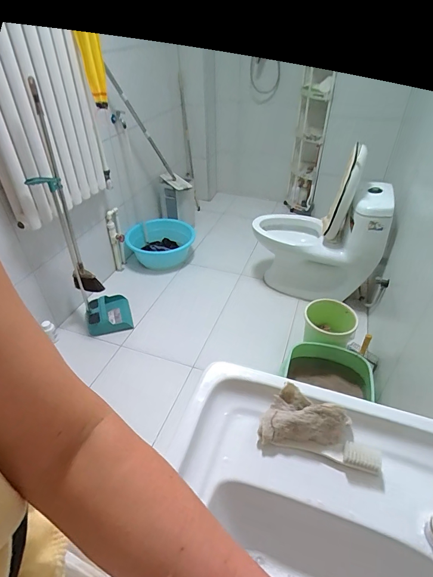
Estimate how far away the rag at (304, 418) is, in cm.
49.0
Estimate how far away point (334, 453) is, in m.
0.448
